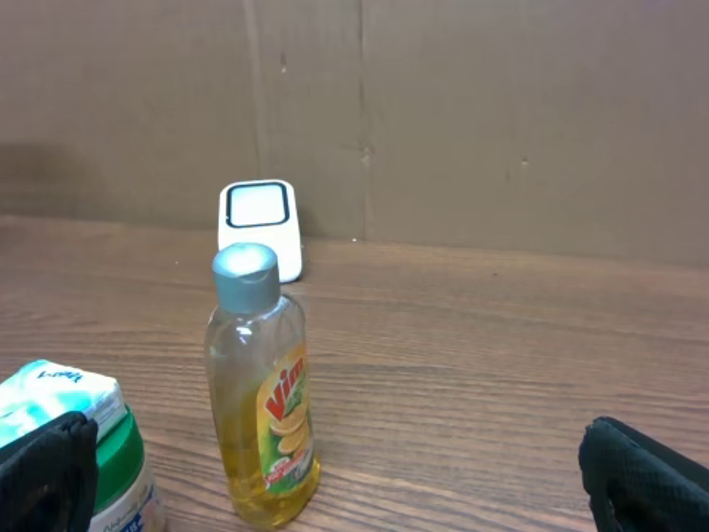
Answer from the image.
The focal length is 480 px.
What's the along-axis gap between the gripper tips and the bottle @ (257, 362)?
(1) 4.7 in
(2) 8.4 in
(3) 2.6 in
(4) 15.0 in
(1) 4.7 in
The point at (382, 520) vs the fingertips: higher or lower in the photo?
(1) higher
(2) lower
(2) lower
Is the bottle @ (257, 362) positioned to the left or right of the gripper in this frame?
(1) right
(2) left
(2) left
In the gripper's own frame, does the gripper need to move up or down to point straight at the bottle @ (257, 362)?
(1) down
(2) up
(1) down
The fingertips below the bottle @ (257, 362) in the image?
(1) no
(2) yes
(2) yes
